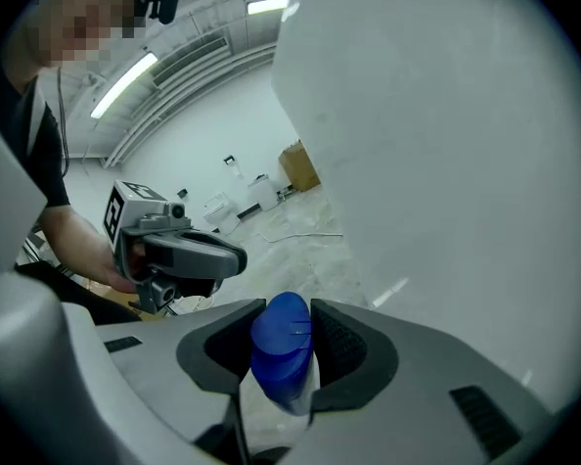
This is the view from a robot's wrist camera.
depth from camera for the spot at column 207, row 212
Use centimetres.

202.8 cm.

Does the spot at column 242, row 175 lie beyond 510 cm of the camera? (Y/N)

N.

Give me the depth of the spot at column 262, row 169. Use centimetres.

261.9 cm.

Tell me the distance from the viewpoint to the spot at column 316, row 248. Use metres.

0.790 m.

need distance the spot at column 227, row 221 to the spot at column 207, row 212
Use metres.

0.354 m.

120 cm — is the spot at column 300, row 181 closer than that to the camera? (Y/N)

N.

